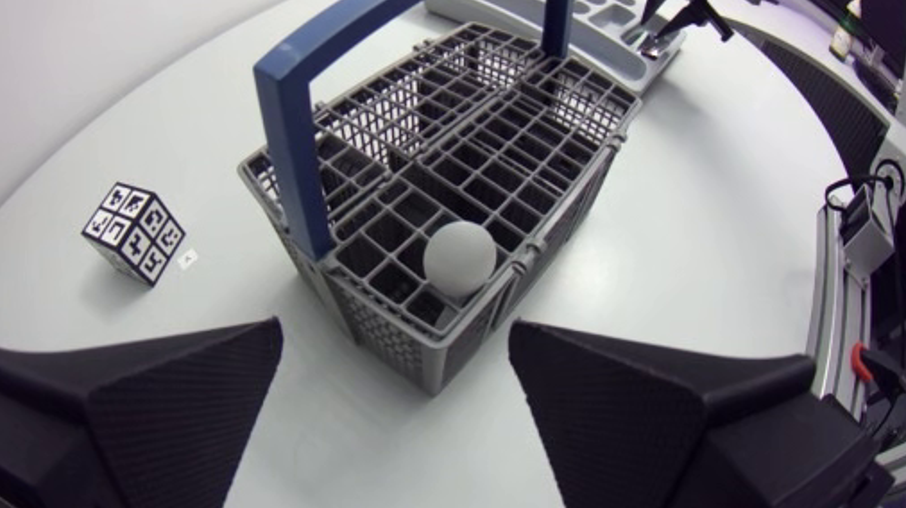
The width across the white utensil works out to 29 millimetres.
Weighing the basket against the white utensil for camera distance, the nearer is the white utensil.
